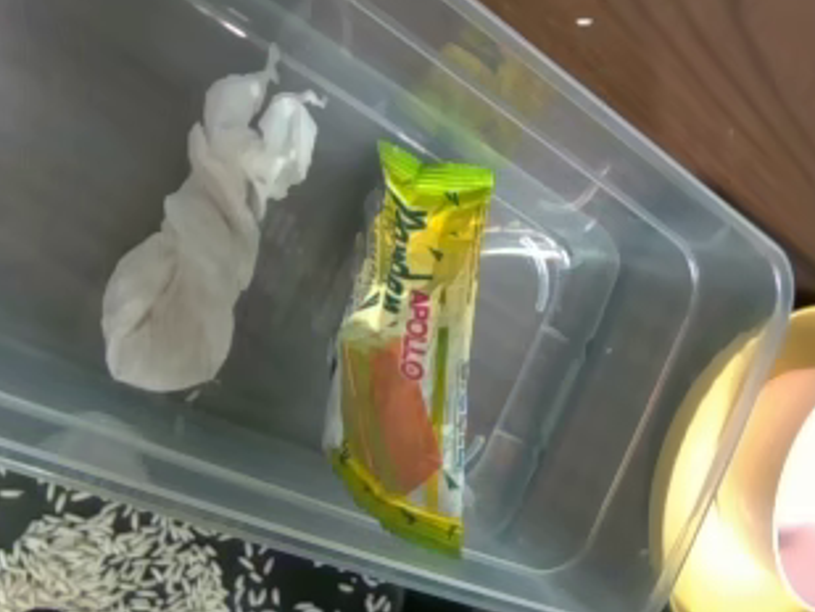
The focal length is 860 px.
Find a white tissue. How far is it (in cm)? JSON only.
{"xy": [183, 273], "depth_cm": 24.7}
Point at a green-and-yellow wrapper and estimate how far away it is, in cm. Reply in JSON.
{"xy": [404, 336], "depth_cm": 26.1}
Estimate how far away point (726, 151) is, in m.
0.388
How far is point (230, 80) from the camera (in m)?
0.254
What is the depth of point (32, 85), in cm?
24.5
